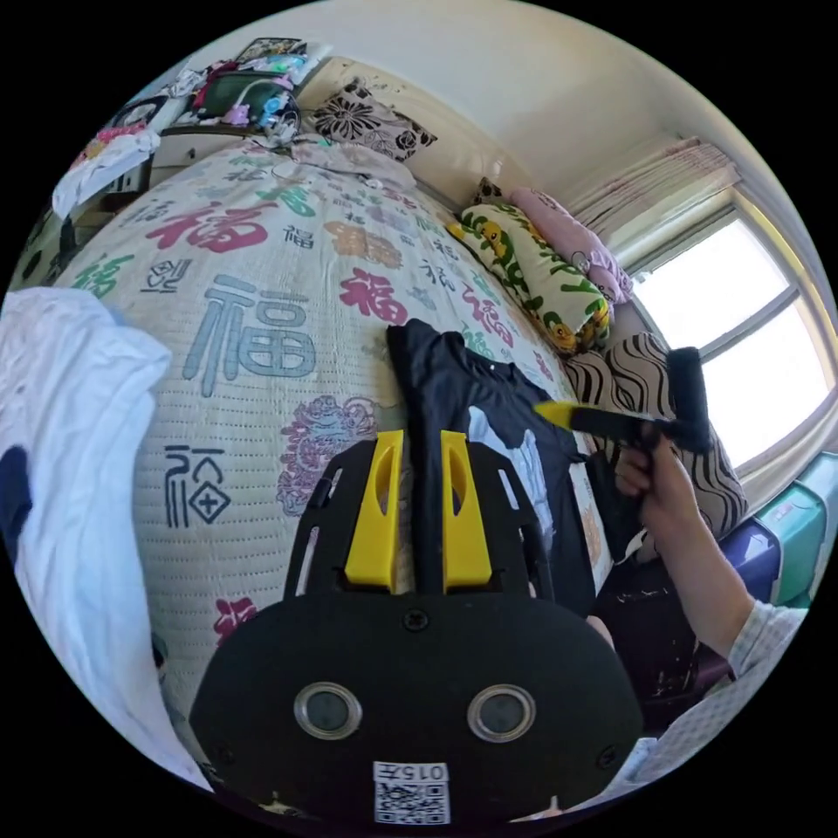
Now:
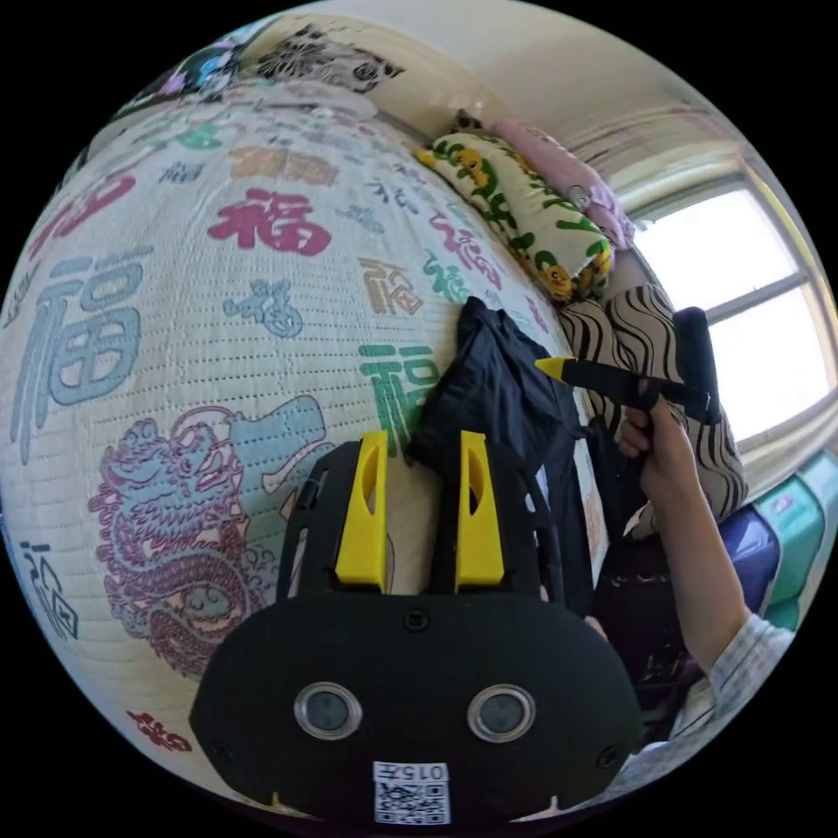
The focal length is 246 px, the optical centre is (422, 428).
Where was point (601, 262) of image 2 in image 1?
[599, 317]
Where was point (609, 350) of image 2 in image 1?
[609, 393]
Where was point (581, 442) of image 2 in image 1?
[579, 465]
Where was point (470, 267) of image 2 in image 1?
[490, 331]
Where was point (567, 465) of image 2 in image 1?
[563, 478]
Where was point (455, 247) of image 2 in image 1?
[480, 316]
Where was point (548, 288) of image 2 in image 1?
[555, 343]
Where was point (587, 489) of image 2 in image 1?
[585, 504]
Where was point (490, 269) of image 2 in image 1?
[505, 331]
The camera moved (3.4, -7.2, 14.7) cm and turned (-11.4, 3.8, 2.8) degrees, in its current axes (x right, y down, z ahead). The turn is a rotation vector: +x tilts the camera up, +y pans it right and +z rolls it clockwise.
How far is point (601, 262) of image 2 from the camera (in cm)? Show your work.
Match in image 1: (599, 317)
Lens distortion: too large to triangulate
Estimated depth ≈ 66.1 cm
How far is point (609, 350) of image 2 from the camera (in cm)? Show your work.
Match in image 1: (609, 393)
Lens distortion: too large to triangulate
Estimated depth ≈ 78.4 cm
